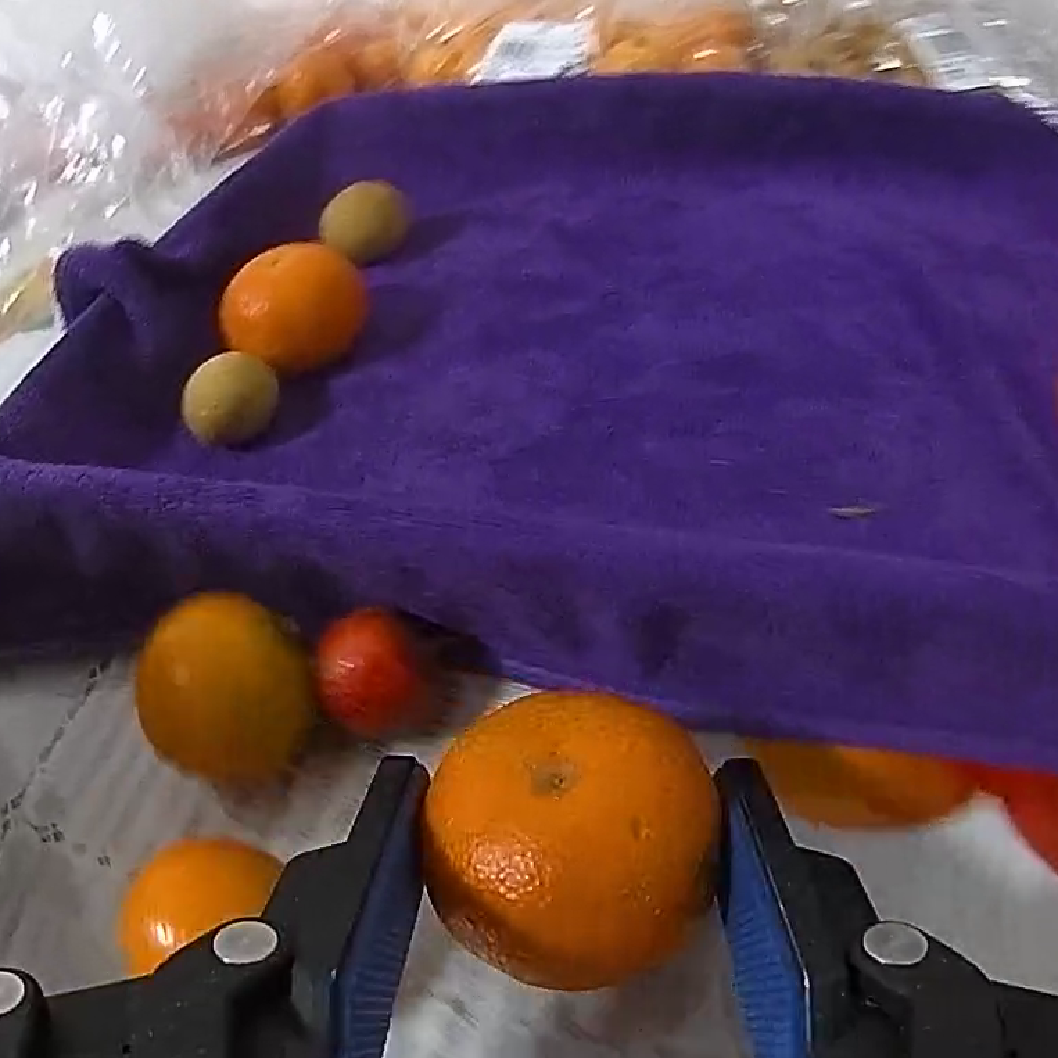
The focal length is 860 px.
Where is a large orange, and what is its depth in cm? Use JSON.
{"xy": [571, 842], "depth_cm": 9.7}
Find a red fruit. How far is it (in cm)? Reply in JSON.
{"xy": [368, 671], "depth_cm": 14.2}
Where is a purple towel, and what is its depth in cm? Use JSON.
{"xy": [694, 370], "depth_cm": 19.9}
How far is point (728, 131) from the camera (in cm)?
25.4
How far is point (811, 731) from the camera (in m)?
0.136
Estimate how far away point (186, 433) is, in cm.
21.8
